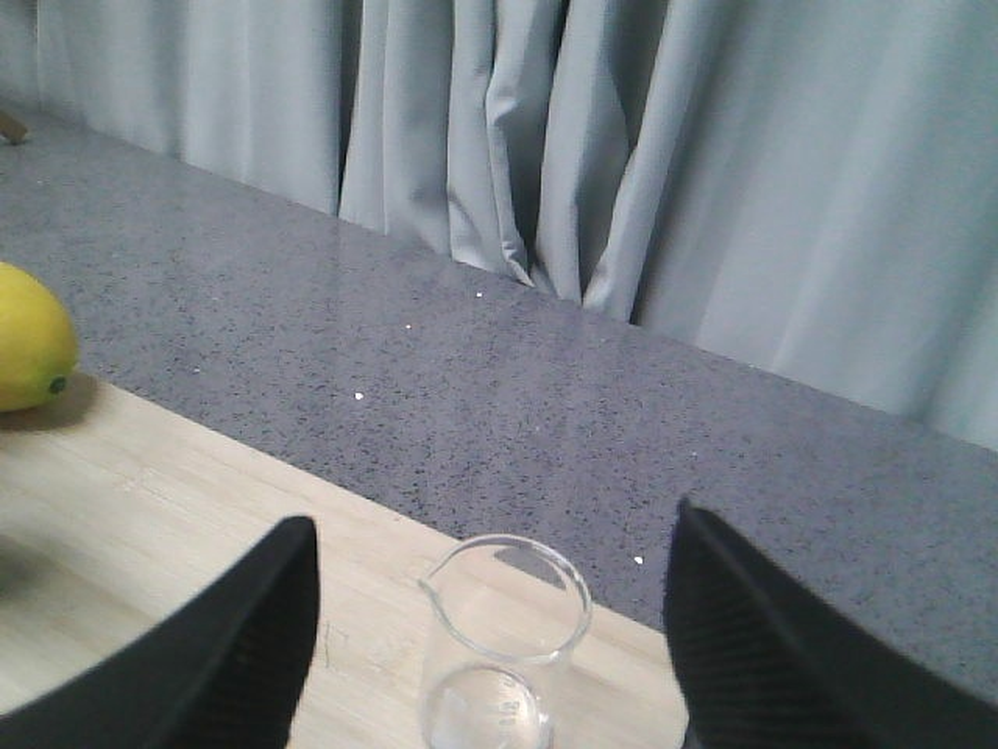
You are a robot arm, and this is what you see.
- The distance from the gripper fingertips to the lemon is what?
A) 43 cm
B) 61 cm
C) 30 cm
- C) 30 cm
